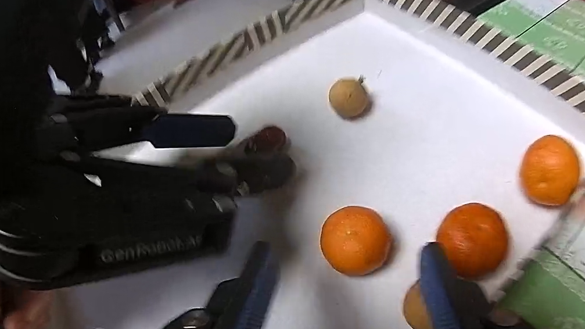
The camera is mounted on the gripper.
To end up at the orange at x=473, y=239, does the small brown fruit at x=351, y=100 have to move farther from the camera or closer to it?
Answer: closer
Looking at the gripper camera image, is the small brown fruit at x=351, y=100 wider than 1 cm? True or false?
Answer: true
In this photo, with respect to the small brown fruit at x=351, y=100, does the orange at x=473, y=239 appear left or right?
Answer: right
